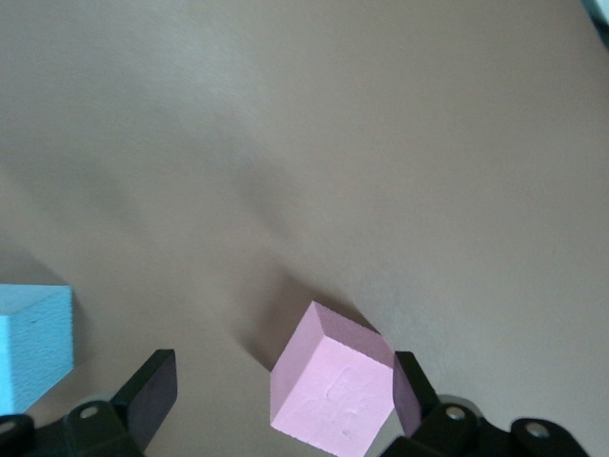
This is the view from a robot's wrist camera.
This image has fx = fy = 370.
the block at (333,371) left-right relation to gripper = right
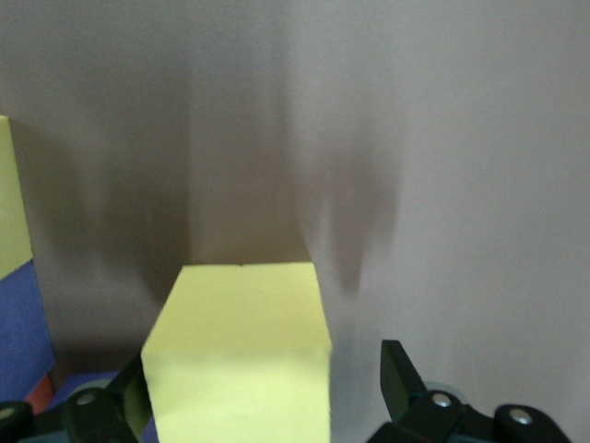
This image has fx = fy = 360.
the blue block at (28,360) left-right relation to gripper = left
